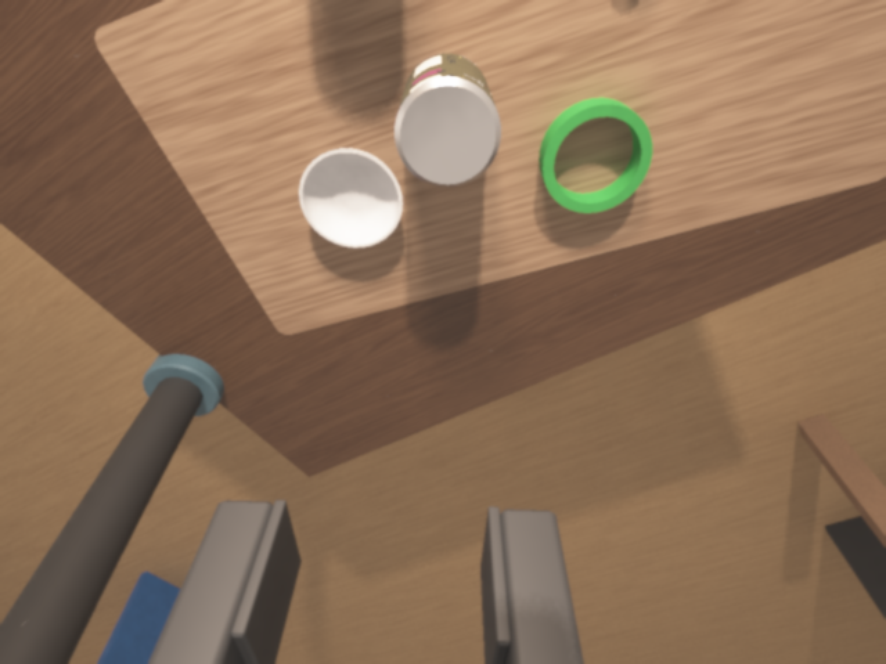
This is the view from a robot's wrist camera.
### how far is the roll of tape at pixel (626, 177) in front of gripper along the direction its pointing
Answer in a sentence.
The roll of tape lies ahead of the gripper tips, along the gripper axis, by 15.5 in.

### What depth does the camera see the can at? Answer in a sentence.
Relative to the camera, the can sits at a depth of 13.2 in.

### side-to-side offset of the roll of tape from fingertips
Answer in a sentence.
Measured left/right from the fingertips, the roll of tape sits 6.9 in right.

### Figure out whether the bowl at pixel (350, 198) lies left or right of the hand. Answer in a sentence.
With respect to the fingers, the bowl is located on the left.

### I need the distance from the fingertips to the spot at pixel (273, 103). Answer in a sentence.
The separation between the fingertips and the spot at pixel (273, 103) measures 16.7 in.

